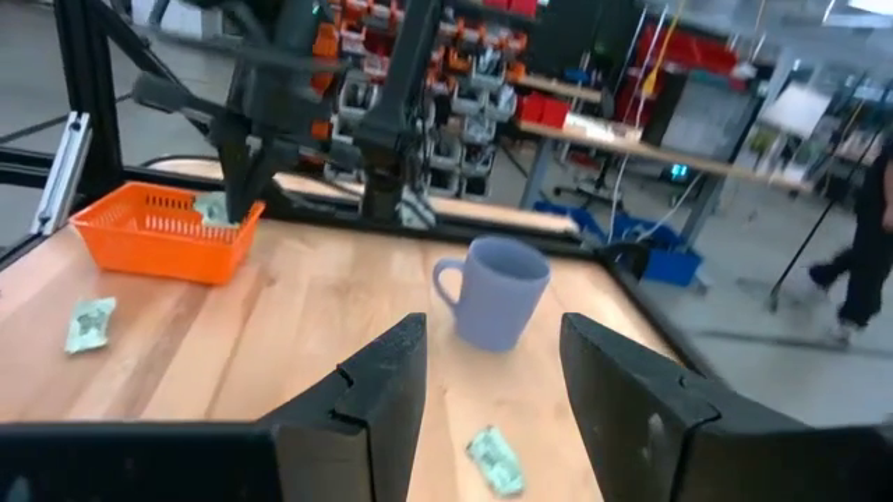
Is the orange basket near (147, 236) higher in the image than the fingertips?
Yes.
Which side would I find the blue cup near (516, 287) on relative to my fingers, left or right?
Hmm, right.
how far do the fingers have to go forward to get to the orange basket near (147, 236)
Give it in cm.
I'd say 30.9 cm.
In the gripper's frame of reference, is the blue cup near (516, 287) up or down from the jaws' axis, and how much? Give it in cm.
The gripper should go 12.8 cm down.
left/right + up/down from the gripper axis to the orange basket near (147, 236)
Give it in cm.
It's 29.8 cm left and 7.9 cm down.
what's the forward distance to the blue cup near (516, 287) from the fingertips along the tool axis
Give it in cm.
30.0 cm.
